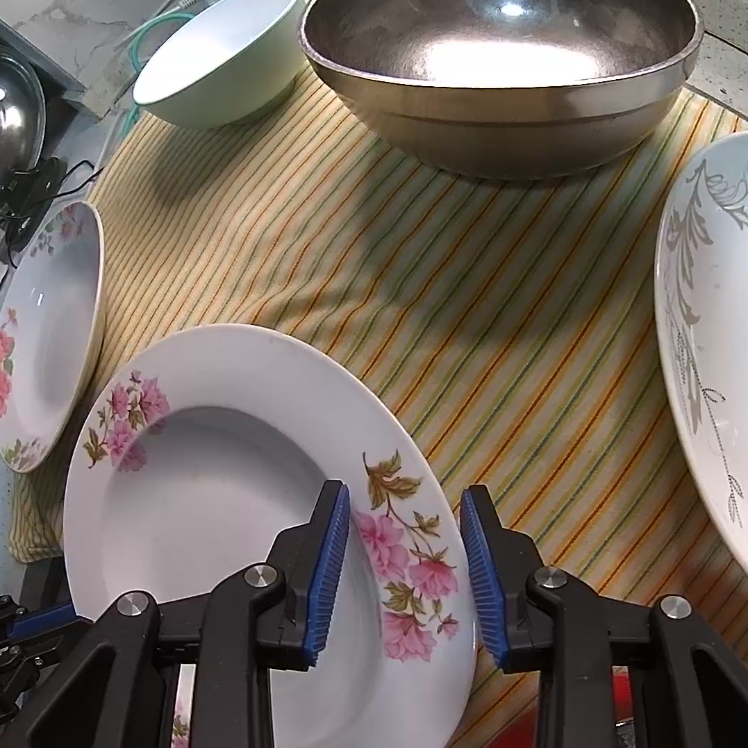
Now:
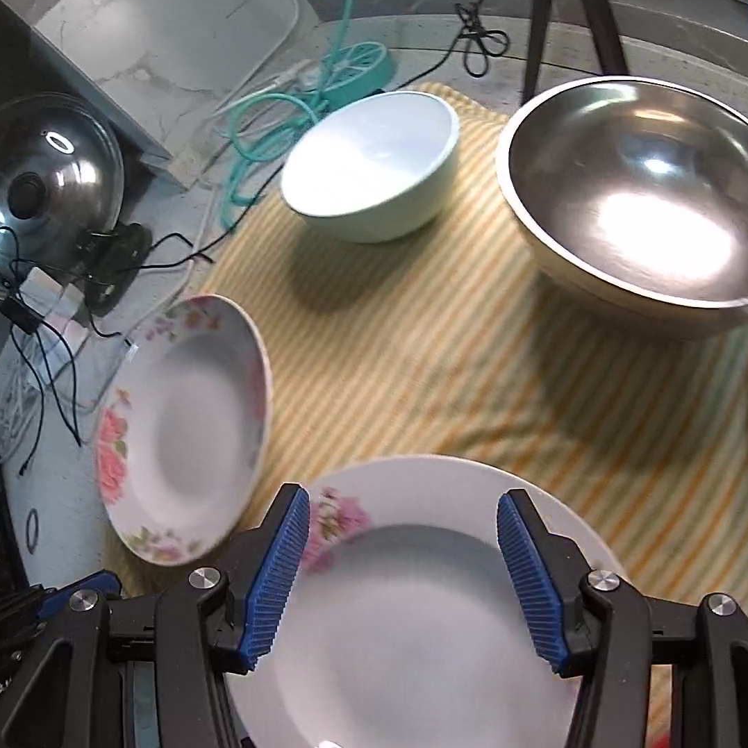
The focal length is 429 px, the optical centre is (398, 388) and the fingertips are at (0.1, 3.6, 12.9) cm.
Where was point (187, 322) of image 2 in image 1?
[61, 233]
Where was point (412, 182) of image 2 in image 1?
[240, 50]
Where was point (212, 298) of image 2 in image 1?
[77, 205]
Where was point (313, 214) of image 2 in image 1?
[147, 99]
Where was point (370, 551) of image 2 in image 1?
[177, 441]
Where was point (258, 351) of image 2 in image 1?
[100, 245]
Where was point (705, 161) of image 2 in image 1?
out of view
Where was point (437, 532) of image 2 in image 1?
[230, 414]
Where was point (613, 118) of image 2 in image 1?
out of view
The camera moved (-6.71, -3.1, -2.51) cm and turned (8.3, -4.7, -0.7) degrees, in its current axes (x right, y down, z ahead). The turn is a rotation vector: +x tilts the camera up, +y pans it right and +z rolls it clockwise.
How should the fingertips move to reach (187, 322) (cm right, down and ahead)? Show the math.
Match in image 1: (61, 233)
Lens distortion: too large to triangulate
Estimated depth: about 27.3 cm
Right of the camera: about -14.9 cm
Down from the camera: about -4.6 cm
From the fingertips = (right, down, depth) - fingertips = (-14.9, -4.6, 27.3) - (0.1, 3.6, 12.9) = (-15.0, -8.2, 14.4) cm
Is that point where the fingertips would close? no
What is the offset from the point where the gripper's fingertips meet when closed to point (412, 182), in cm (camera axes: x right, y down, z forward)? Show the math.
Match in image 1: (240, 50)
Lens distortion: too large to triangulate
Estimated depth: about 19.0 cm
Right of the camera: about 0.7 cm
Down from the camera: about -9.9 cm
From the fingertips = (right, down, depth) - fingertips = (0.7, -9.9, 19.0) - (0.1, 3.6, 12.9) = (0.6, -13.5, 6.1) cm
Is that point where the fingertips would close? no
